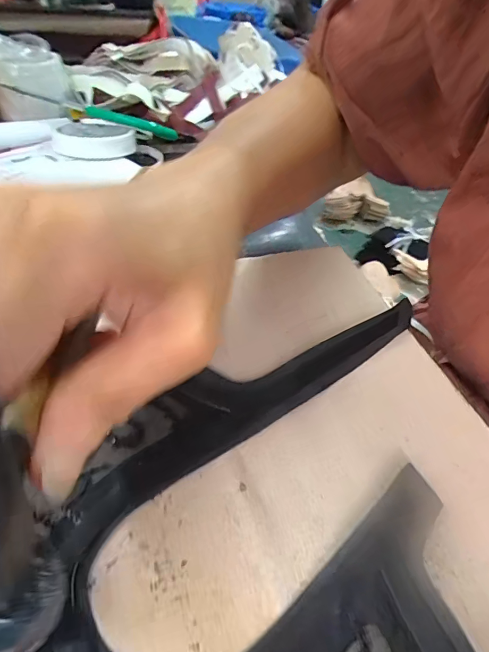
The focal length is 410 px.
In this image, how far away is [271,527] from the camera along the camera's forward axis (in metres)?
0.173

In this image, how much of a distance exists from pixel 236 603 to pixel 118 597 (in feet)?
0.143

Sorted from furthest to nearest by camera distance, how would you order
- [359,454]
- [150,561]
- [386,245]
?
[386,245], [359,454], [150,561]

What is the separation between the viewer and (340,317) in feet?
0.899

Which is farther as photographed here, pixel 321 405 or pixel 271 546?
pixel 321 405

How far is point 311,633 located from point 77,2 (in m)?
1.929

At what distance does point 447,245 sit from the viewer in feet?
0.794

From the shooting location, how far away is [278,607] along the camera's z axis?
0.152 metres

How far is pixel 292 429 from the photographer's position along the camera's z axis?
206 millimetres

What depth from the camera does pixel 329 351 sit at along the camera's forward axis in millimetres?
230

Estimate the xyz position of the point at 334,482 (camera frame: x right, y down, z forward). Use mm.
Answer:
(41, 72, 189)

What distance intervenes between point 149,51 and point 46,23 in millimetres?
1415

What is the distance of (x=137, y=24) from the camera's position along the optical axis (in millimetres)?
1575

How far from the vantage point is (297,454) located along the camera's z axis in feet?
0.649

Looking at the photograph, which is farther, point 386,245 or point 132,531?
point 386,245

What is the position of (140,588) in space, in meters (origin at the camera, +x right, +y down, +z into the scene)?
(-0.039, 0.098, 0.154)

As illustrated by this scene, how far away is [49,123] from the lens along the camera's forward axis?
476 mm

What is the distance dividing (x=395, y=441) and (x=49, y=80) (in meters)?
0.606

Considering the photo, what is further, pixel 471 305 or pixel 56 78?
pixel 56 78

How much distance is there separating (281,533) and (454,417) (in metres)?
0.116

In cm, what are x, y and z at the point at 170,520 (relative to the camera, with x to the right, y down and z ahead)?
(-3.1, 8.2, 17.3)

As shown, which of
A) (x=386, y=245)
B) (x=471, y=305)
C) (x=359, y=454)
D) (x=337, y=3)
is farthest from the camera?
(x=386, y=245)

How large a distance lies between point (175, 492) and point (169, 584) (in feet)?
0.116
